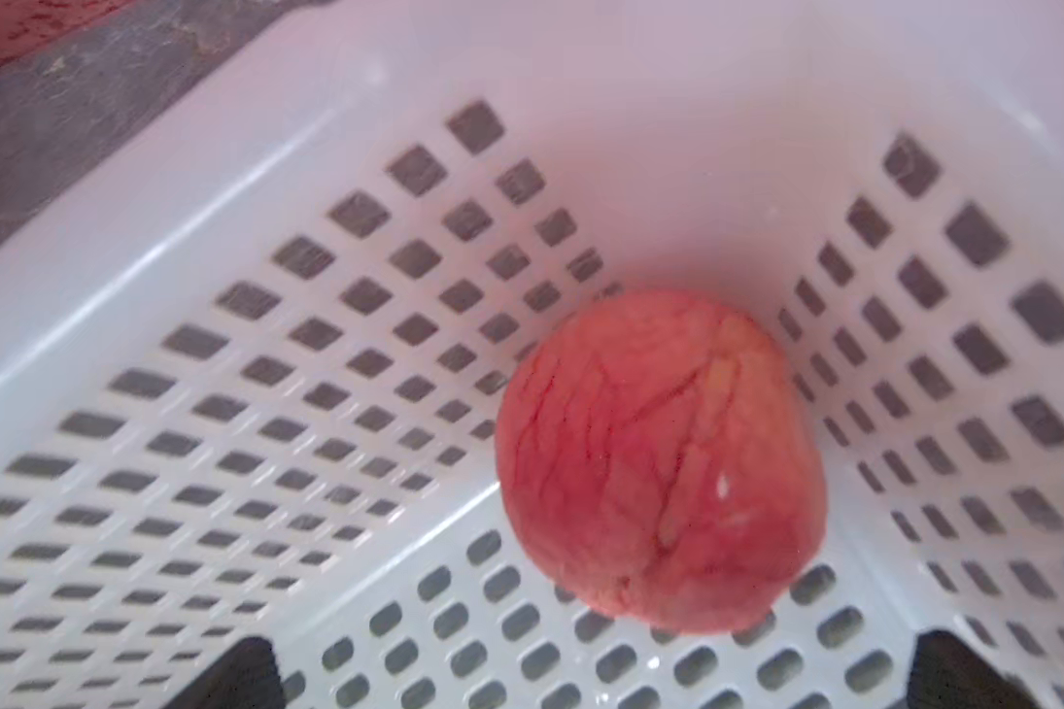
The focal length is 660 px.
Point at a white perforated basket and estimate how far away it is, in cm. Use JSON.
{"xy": [721, 65], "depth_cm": 8.7}
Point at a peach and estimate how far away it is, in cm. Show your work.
Position in the image: (656, 450)
Edges: (511, 522), (803, 417)
Size in the image = √((803 - 511)² + (522 - 417)²) = 310 px
True size ≈ 5.2 cm
Distance = focal length · true size / size in the image = 660 · 5.2 / 310 = 11.1 cm
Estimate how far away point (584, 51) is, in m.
0.089
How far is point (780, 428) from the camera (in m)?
0.106
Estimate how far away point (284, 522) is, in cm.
14.6
